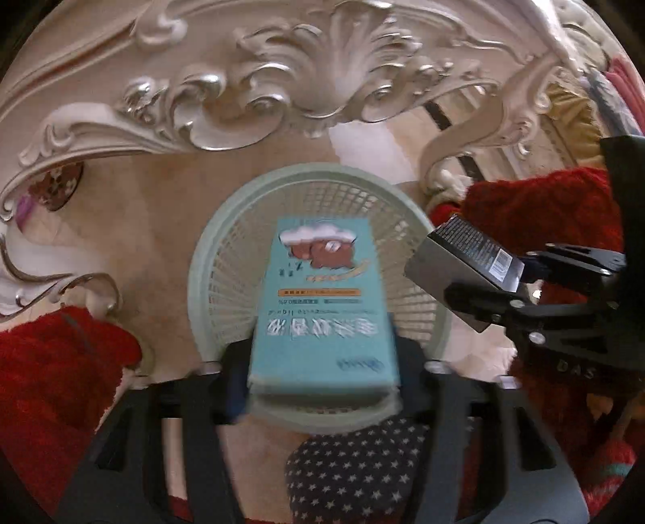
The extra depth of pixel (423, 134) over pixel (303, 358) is 0.542 m.
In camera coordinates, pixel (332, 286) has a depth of 0.090 m.
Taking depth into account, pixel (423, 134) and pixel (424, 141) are 0.033 m apart.
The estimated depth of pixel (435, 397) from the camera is 0.061 m.
